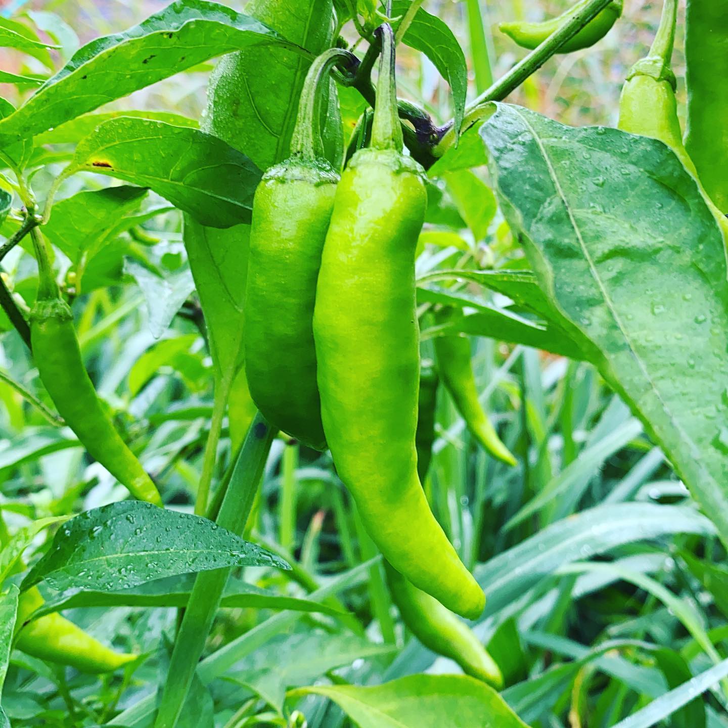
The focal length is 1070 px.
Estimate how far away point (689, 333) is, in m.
0.212
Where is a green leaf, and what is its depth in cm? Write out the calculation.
Pixel: (180, 597)
Edge pixels: (47, 600), (344, 613)
Apparent span = √((344 − 47)² + (613 − 600)²) = 297 px
Physical span ≈ 8.9 cm
Depth = focal length × physical span ÷ apparent span = 1070 × 8.9 ÷ 297 = 32.1 cm
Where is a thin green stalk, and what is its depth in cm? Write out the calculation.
Pixel: (212, 444)
Edge pixels: (198, 514), (226, 375)
Apparent span = √((226 − 198)² + (514 − 375)²) = 142 px
Physical span ≈ 4.2 cm
Depth = focal length × physical span ÷ apparent span = 1070 × 4.2 ÷ 142 = 31.6 cm
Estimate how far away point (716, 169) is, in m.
0.287
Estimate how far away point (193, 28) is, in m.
0.238
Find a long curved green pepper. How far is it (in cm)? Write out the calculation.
Pixel: (383, 352)
Edge pixels: (379, 28), (418, 587)
Apparent span = √((418 − 379)² + (587 − 28)²) = 560 px
Physical span ≈ 12.1 cm
Depth = focal length × physical span ÷ apparent span = 1070 × 12.1 ÷ 560 = 23.1 cm
